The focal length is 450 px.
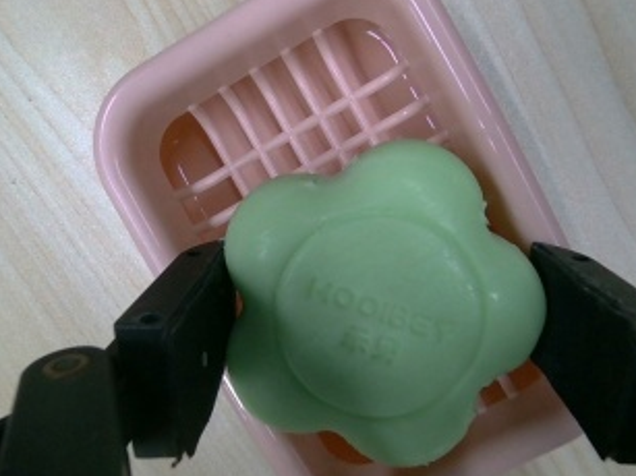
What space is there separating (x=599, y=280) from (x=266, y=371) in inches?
2.24

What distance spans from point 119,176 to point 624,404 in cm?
10.5

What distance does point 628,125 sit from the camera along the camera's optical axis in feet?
0.393

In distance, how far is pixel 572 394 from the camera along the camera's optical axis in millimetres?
76

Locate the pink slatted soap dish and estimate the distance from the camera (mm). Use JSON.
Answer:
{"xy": [139, 123], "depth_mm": 103}

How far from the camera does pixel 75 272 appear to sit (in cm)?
14.3

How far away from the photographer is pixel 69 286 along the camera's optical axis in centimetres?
14.4

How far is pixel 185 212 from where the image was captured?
0.390ft

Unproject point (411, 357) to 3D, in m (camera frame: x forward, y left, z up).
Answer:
(0.068, -0.014, -0.018)

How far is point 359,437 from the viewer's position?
0.239ft

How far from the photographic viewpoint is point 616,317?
6.4 centimetres

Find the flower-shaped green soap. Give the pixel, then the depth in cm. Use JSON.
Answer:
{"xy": [384, 315], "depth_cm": 6.8}

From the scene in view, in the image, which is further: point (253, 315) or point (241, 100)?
point (241, 100)

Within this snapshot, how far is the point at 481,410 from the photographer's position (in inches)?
4.47

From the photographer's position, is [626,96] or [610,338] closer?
[610,338]

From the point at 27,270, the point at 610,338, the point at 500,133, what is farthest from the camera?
the point at 27,270

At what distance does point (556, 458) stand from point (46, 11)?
0.665 feet

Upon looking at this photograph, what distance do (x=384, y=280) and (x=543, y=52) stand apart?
0.093 m

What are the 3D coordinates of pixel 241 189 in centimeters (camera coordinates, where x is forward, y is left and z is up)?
(12.2, 2.0, 1.3)
